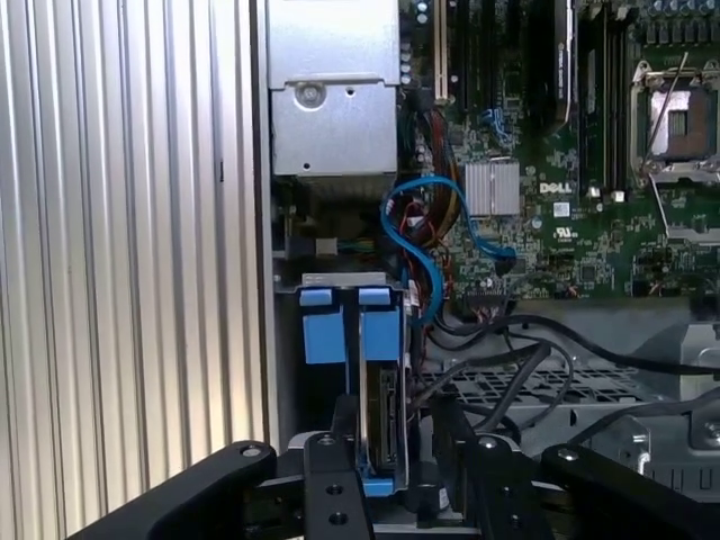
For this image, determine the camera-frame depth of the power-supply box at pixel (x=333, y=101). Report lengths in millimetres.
Around 222 millimeters.
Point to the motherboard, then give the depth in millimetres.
(x=585, y=169), 356 millimeters
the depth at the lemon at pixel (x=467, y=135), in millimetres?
This image doesn't seem to have a lemon in it.
